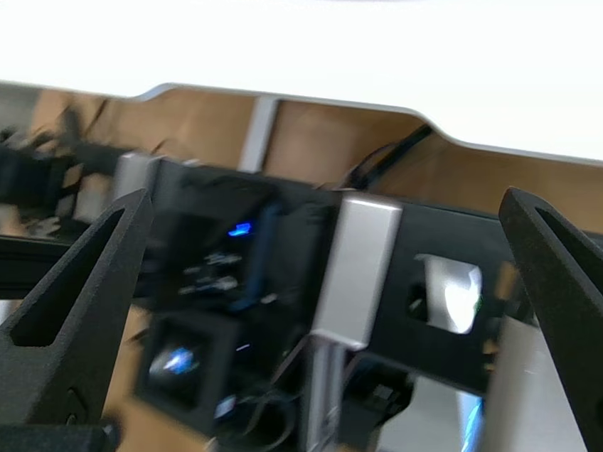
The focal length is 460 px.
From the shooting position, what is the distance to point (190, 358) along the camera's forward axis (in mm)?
461

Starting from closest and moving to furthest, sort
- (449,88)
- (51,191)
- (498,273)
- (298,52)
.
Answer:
1. (498,273)
2. (449,88)
3. (298,52)
4. (51,191)

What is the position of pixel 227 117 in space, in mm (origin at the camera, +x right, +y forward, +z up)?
(-186, 1146, 273)

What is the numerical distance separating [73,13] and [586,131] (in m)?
0.732

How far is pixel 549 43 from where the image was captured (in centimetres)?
41.5

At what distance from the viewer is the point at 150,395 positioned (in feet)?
1.543

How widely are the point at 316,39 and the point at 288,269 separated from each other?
0.261 m

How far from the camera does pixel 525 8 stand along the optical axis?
16.86 inches

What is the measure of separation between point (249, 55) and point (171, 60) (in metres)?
0.124

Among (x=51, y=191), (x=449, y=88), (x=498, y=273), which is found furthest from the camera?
(x=51, y=191)

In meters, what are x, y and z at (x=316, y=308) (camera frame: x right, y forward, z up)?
(0.014, 0.459, -0.082)

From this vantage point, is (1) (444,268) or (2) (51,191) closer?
(1) (444,268)

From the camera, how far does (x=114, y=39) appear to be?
0.662 metres

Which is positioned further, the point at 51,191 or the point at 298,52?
the point at 51,191

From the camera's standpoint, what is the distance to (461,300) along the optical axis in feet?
1.284

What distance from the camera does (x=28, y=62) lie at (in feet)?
2.443

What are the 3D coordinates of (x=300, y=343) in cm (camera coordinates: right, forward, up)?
(-0.2, 46.1, -11.8)

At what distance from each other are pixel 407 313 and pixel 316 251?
0.112 meters

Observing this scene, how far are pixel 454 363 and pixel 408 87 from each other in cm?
26.5

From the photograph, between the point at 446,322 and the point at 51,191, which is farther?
the point at 51,191

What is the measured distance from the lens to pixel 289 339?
46.6 centimetres

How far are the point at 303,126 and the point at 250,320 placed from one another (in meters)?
0.712

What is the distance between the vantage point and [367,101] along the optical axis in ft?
1.567
